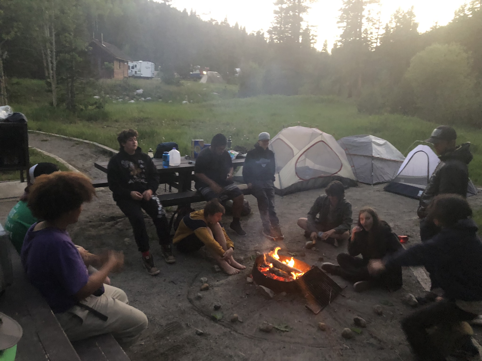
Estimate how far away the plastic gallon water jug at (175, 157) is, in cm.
546.5
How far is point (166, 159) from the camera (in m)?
5.418
